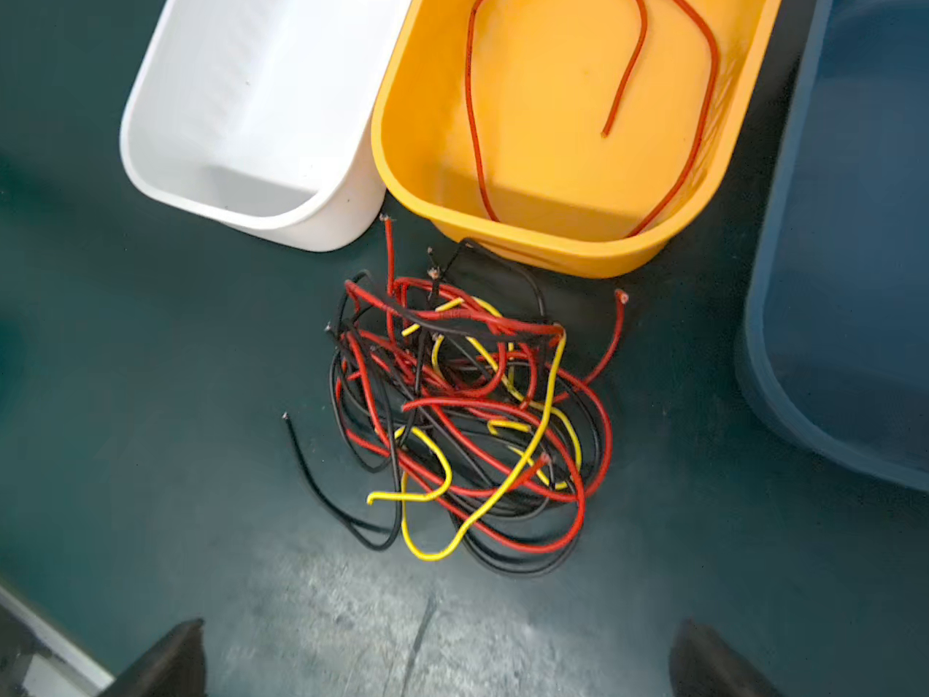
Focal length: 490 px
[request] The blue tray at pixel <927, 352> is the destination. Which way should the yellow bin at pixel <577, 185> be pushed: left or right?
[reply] right
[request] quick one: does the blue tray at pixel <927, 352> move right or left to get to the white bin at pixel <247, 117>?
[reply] left
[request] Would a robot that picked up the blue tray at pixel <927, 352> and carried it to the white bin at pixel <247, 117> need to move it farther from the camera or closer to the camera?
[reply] farther
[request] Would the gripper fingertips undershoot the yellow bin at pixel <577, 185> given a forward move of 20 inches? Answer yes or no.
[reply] no
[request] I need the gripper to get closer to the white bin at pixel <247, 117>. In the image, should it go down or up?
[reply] up
